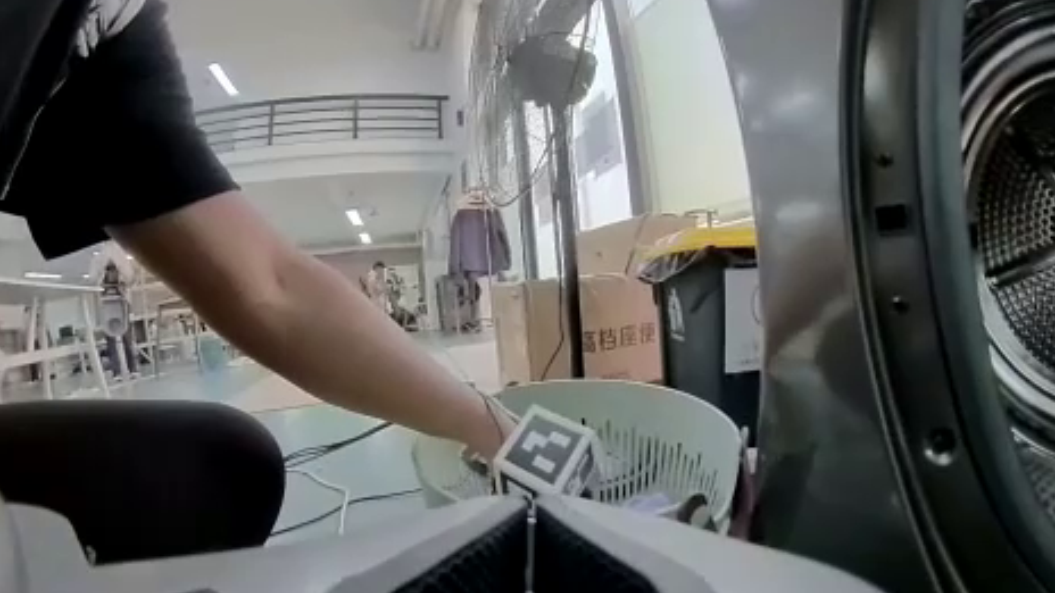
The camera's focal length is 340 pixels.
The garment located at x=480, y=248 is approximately 0.58 m in width.
